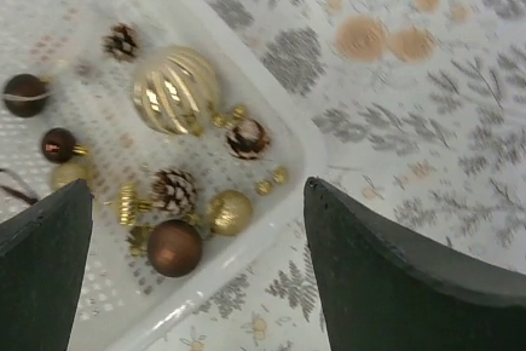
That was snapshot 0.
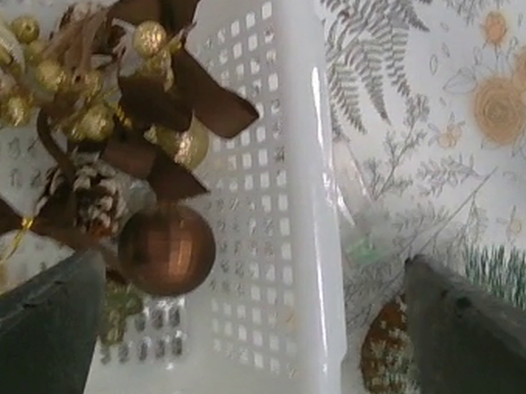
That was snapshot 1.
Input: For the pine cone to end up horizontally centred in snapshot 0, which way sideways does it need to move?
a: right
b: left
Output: a: right
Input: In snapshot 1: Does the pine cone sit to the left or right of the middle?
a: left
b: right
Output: a: left
